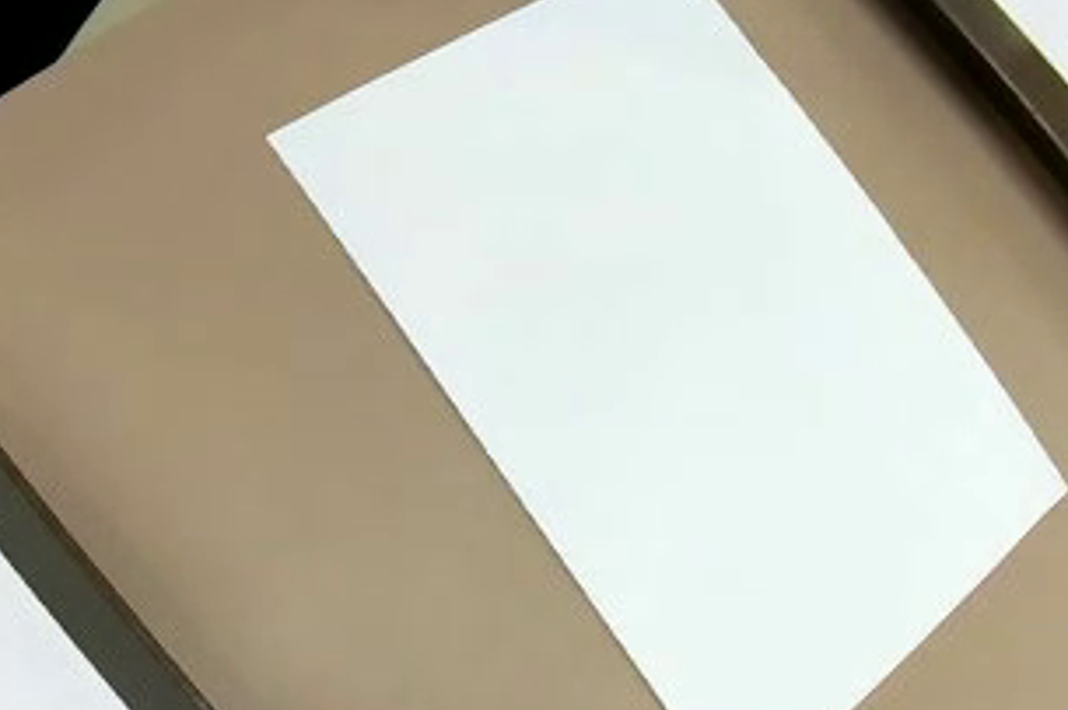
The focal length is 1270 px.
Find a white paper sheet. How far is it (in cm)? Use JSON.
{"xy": [632, 264], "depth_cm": 47.2}
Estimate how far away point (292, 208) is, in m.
0.45
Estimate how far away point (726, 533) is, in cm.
44.9
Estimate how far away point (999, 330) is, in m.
0.51
